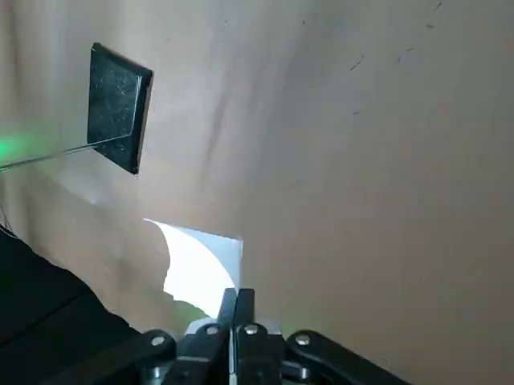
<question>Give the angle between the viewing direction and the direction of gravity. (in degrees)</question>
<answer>34</answer>
